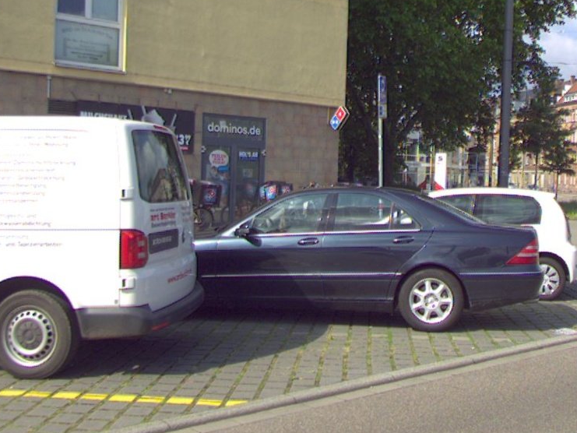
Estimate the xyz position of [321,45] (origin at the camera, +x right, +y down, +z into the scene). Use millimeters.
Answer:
(915, -4476, 20829)

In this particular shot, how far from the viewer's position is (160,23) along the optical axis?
17726 mm

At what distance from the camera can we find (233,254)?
26.2ft

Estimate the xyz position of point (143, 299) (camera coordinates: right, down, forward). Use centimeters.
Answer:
(-117, 64, 630)

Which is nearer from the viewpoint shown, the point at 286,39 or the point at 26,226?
the point at 26,226

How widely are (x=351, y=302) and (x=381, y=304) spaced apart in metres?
0.36

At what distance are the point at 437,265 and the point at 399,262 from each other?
384 mm

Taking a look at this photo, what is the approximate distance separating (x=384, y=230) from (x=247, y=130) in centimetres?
1216

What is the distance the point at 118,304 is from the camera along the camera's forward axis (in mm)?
5854

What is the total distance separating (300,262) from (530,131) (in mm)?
25288

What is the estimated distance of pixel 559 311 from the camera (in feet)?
29.9

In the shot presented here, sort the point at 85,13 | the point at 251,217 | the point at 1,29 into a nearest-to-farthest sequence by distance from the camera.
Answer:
the point at 251,217 < the point at 1,29 < the point at 85,13

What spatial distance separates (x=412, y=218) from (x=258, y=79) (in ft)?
40.5

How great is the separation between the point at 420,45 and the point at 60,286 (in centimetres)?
2494

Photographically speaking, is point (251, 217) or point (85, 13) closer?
point (251, 217)

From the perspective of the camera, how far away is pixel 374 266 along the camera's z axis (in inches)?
305

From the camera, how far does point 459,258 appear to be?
25.2 feet

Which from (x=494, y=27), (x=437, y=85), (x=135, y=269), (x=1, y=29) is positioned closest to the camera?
(x=135, y=269)

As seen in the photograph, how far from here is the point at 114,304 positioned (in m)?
5.79

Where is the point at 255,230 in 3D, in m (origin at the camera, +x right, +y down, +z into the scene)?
(-0.36, 0.14, 8.27)

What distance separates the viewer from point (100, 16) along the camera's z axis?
17.0m

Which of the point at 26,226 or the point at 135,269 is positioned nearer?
the point at 26,226

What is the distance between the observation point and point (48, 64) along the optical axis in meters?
16.1
